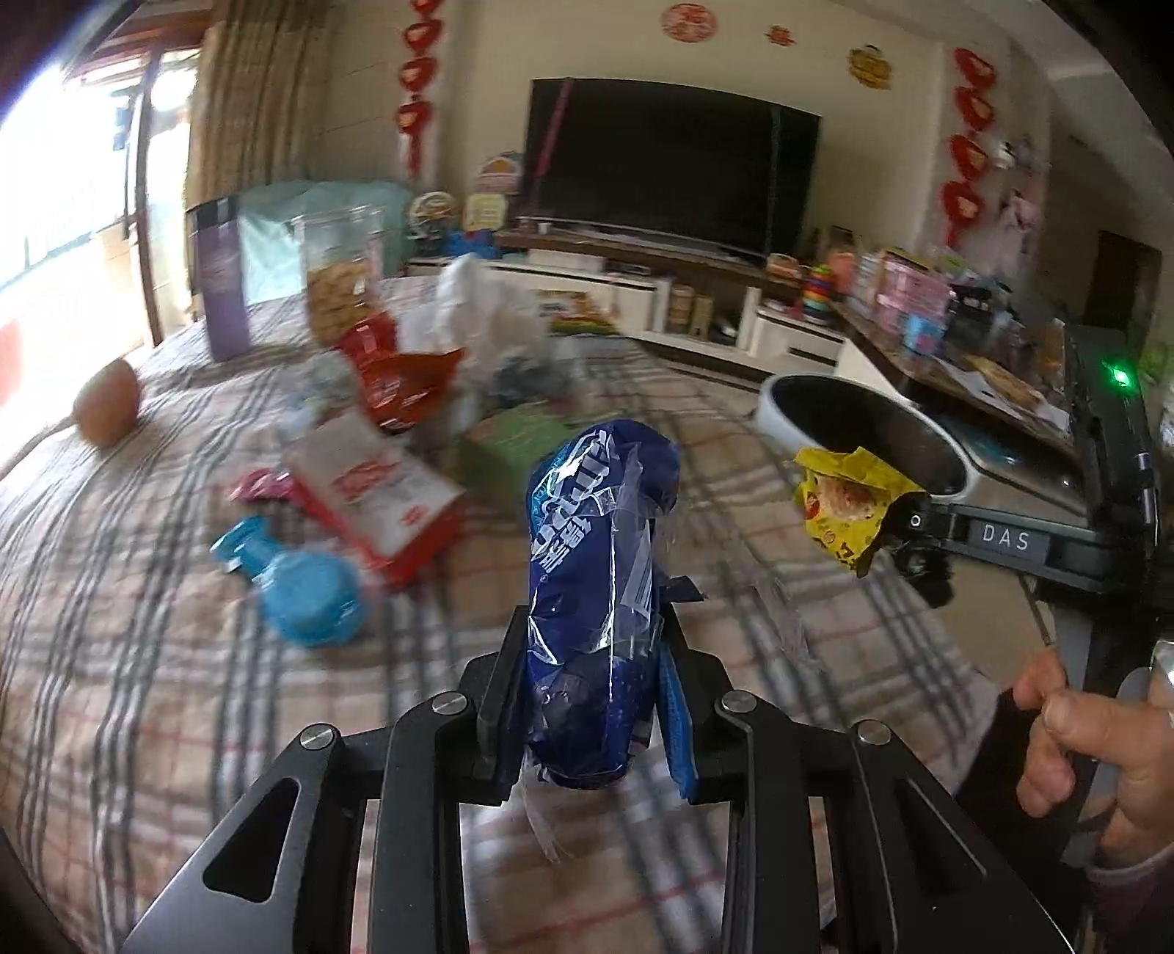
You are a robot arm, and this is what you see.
* **width (the blue plastic blister package):** 28 mm
* **straight-line distance the blue plastic blister package at <601, 494> to the tall purple container at <230, 326>:** 540 mm
* **depth reading for the tall purple container:** 367 mm
